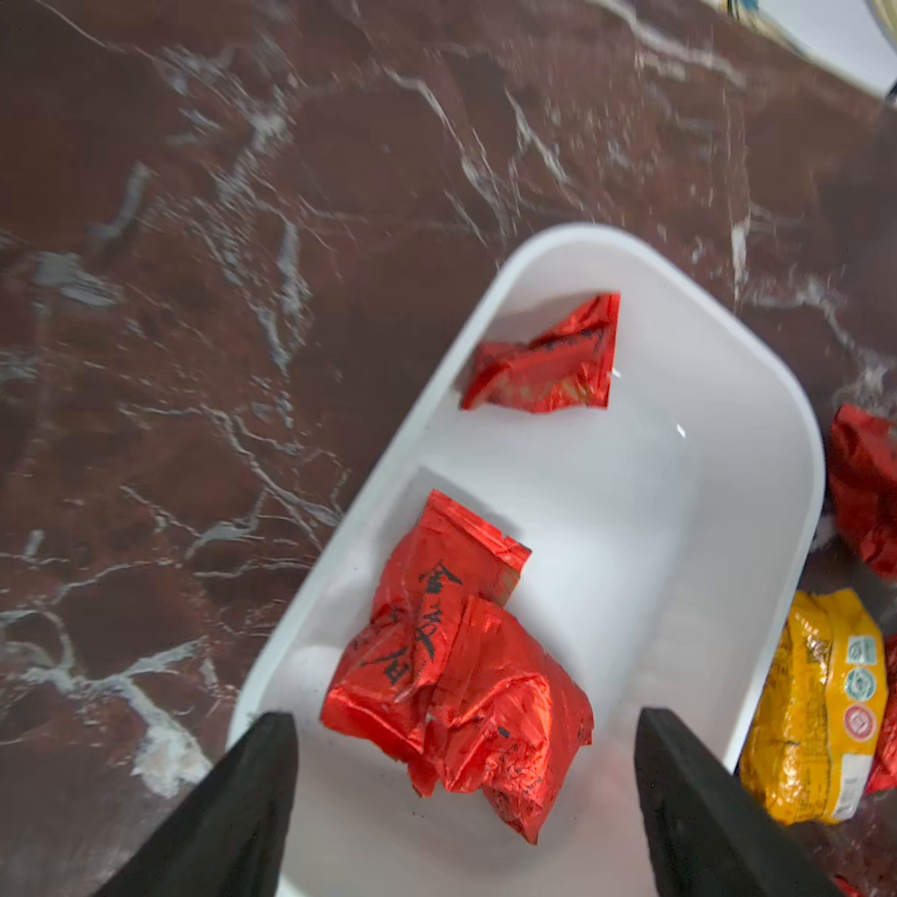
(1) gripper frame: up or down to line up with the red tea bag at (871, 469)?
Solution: down
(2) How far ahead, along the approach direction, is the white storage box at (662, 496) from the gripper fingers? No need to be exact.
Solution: ~16 cm
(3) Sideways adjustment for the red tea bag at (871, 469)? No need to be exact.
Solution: right by 22 cm
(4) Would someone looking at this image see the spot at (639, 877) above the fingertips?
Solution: no
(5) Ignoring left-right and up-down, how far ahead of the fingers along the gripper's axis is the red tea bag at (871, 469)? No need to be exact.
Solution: ~17 cm
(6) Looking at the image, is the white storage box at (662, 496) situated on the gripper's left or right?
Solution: right
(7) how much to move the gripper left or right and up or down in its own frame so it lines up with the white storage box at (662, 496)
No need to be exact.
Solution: right by 10 cm, down by 5 cm
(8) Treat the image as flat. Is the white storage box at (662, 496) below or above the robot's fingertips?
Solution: above
